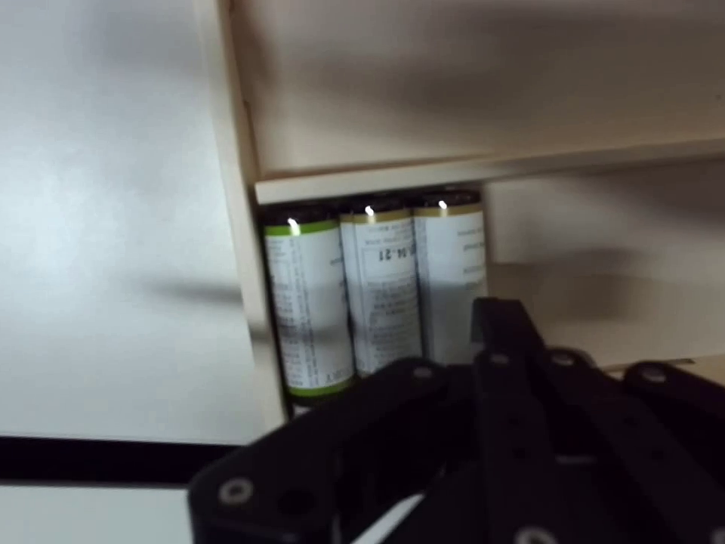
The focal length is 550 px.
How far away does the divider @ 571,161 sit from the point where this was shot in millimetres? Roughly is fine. 175 mm
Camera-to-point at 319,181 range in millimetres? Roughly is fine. 163 mm
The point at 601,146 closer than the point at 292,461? no
